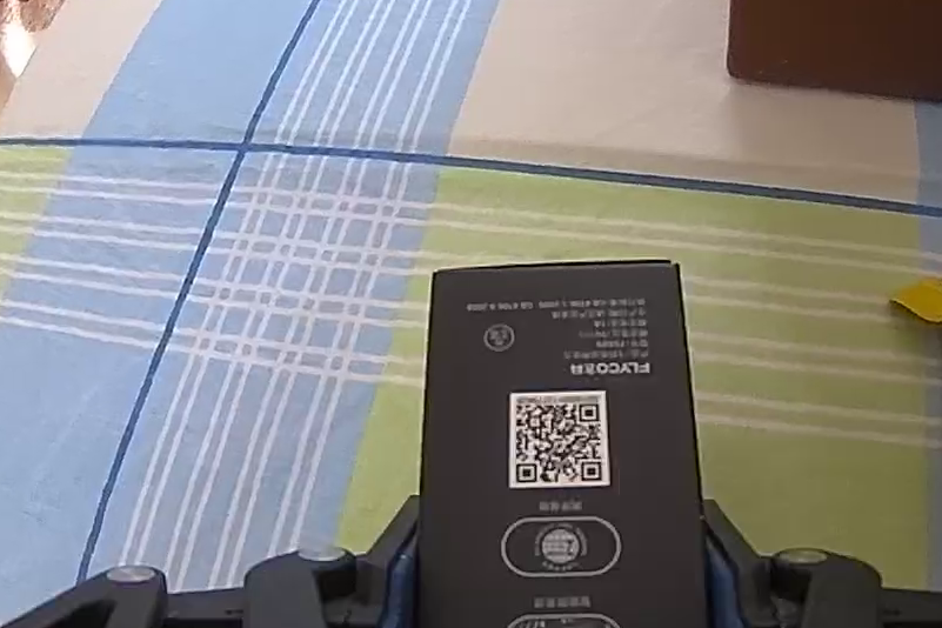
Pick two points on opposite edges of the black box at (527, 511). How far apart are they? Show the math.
Actual size: about 4.0 cm
Edges: (421, 515), (699, 507)
Size in the image = sqrt((699 - 421)^2 + (515 - 507)^2) = 278 px
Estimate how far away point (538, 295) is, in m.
0.140
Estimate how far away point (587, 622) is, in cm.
11.5
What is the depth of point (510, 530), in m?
0.122
